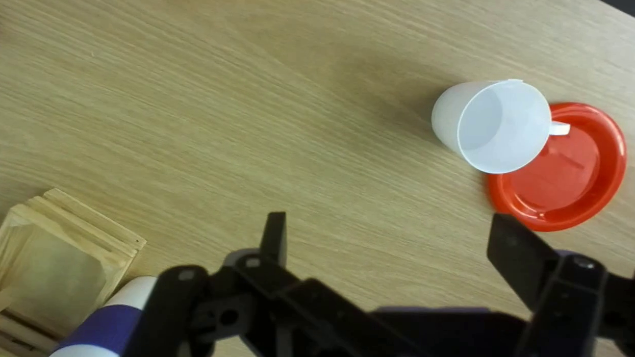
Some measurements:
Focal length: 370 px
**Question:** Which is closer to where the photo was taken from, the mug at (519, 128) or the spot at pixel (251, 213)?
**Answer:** The mug at (519, 128)

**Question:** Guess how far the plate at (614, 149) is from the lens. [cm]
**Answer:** Around 36.7cm

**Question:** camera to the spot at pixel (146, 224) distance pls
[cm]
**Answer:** Around 41.6cm

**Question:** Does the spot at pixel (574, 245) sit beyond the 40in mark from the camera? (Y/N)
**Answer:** N

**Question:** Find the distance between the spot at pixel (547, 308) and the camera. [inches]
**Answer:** Around 3.5in

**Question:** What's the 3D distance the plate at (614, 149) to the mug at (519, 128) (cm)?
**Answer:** Around 11.9cm

